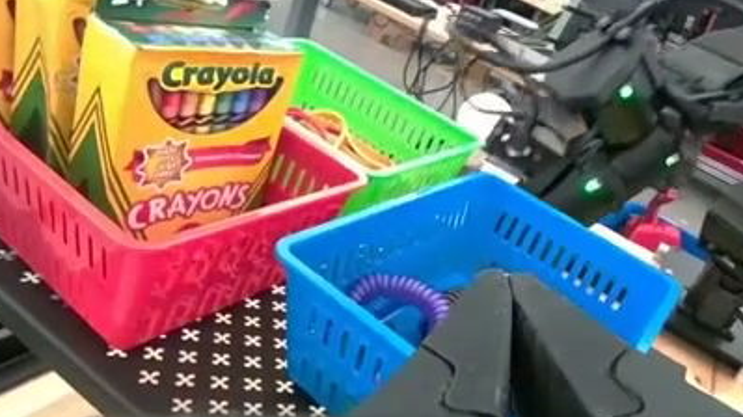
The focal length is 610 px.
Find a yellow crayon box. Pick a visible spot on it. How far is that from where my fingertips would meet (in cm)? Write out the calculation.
Where the fingertips would meet: pixel (509, 304), depth ≈ 11.0 cm
Yellow crayon box: pixel (185, 71), depth ≈ 20.3 cm
Forward = object depth - fingertip depth = 20.3 - 11.0 = 9.3 cm
Right of the fingertips ≈ -10.1 cm
Down from the fingertips ≈ -6.2 cm
Distance = sqrt(forward^2 + right^2 + down^2) = sqrt(9.3^2 + (-10.1)^2 + (-6.2)^2) = 15.1 cm
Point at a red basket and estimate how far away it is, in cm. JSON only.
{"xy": [140, 287], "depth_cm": 18.4}
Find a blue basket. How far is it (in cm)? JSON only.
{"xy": [459, 229], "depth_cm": 30.4}
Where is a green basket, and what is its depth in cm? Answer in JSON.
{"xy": [418, 136], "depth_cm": 37.3}
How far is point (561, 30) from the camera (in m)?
2.758
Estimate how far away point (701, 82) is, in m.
0.434
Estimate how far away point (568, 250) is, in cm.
29.7
